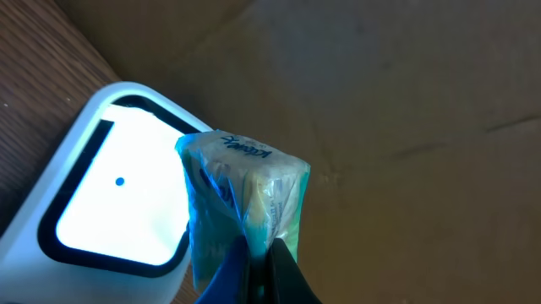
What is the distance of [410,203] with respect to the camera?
21.9cm

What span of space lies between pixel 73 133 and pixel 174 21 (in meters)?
0.117

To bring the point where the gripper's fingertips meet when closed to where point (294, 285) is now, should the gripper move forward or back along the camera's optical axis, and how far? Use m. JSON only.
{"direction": "back", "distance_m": 0.033}

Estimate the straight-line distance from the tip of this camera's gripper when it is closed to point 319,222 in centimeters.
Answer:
18.3

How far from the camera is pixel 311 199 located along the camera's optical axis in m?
0.253

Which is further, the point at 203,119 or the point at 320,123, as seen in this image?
the point at 203,119

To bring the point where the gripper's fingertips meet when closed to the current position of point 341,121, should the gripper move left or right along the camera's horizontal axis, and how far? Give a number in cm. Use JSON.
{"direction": "right", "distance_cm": 5.3}

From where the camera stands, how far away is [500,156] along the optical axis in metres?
0.174

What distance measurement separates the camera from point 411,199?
21.7 cm

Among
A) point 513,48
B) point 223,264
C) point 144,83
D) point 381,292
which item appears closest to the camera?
point 223,264

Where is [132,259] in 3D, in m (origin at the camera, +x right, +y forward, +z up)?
(-0.067, 0.135, -0.054)

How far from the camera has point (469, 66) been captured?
0.152 meters

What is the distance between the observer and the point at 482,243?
0.218 meters

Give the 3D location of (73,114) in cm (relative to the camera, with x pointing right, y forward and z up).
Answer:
(-14.3, 19.9, 2.6)

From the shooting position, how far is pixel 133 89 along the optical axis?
0.135 metres

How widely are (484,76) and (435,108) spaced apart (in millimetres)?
29

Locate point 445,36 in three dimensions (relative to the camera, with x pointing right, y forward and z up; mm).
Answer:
(97, 147, 62)

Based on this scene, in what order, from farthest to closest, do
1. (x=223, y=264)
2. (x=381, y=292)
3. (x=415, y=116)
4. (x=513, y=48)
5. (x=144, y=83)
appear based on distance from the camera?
(x=381, y=292)
(x=144, y=83)
(x=415, y=116)
(x=513, y=48)
(x=223, y=264)

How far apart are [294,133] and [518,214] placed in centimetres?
17.0

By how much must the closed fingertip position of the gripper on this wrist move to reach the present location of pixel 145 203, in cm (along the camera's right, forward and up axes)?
(-6.3, 4.6, 0.7)

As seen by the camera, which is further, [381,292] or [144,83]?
[381,292]

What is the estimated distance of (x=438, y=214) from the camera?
0.216 m

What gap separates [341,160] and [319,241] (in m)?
0.108

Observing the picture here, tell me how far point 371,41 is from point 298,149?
97mm

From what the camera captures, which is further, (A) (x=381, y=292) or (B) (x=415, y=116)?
(A) (x=381, y=292)

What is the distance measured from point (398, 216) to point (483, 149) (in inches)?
3.32

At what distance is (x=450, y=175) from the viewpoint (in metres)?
0.193
